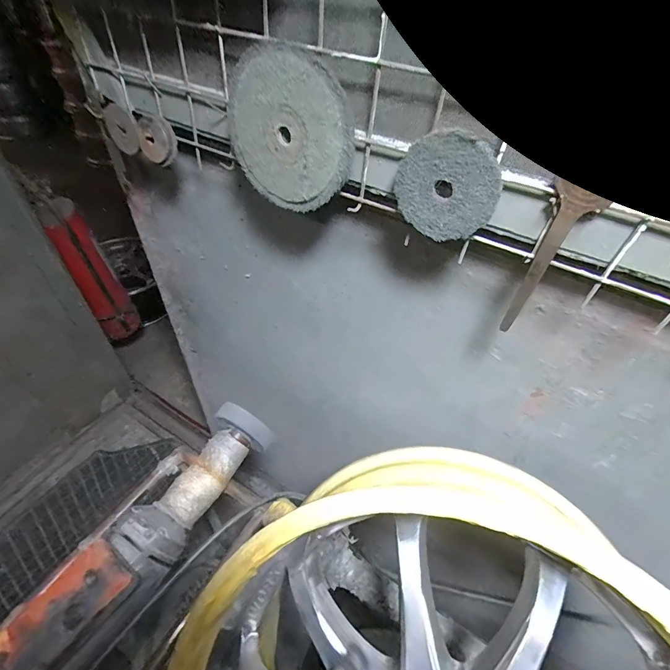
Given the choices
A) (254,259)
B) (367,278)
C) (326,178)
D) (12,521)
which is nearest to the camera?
(326,178)

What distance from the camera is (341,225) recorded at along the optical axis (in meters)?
0.452

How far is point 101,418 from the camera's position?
136.6 cm

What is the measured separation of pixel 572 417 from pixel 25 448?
1490 mm

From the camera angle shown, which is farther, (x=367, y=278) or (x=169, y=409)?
(x=169, y=409)

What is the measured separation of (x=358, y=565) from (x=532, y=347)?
36.7 cm

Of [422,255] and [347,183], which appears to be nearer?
[347,183]

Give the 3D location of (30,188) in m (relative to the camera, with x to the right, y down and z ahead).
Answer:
(-0.841, -0.405, 1.017)

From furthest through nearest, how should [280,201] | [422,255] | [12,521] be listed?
[12,521], [422,255], [280,201]

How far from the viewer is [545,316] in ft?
1.270

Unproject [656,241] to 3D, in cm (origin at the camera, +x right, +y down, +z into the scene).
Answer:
(23.4, -6.8, 26.8)

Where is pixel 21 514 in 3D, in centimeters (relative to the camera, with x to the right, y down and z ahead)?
(-96.3, 55.1, 113.1)

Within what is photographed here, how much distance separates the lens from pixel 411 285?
0.463m

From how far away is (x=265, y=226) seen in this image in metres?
0.515

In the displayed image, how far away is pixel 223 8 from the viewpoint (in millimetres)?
322

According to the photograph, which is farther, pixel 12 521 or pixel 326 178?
pixel 12 521

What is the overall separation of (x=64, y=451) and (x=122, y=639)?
41.91 inches

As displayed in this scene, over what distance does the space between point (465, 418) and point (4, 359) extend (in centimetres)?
126.5

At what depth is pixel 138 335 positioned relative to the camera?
5.357 ft

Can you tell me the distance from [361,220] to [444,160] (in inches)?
6.27

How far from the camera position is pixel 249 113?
13.51 inches

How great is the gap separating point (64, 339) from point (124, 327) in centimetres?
18.0

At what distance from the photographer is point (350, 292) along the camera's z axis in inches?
20.14
